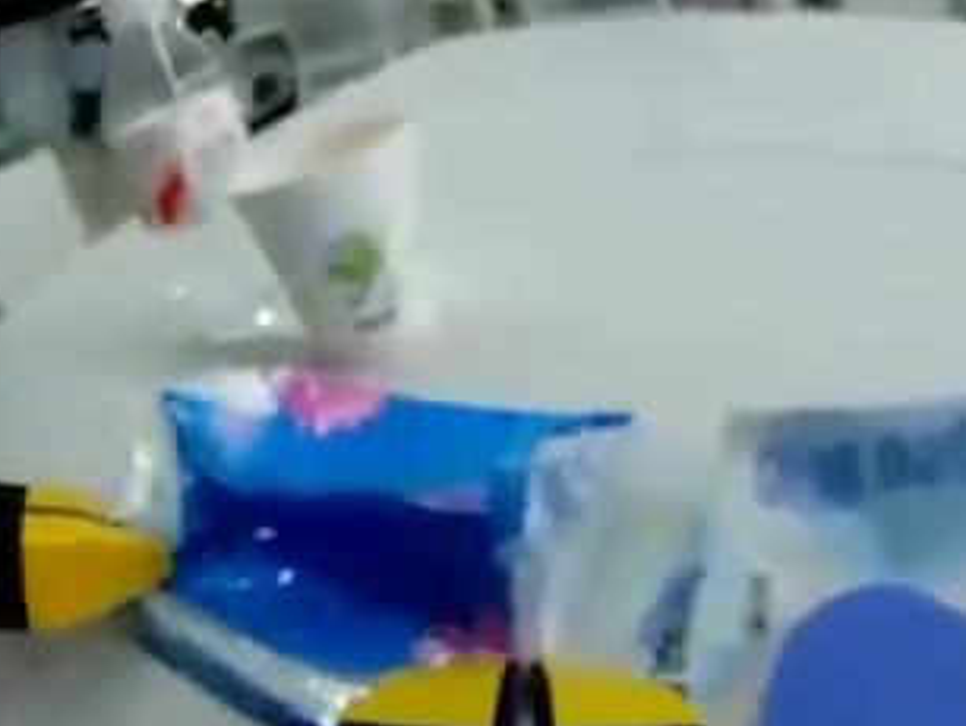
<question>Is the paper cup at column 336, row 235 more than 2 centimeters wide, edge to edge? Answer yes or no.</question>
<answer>Yes</answer>
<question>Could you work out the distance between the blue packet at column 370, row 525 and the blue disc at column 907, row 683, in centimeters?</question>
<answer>That's roughly 12.3 centimeters.</answer>
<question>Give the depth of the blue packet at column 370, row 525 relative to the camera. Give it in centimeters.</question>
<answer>Looks like 15.2 centimeters.</answer>
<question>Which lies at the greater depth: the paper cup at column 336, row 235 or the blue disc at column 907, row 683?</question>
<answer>That would be the paper cup.</answer>
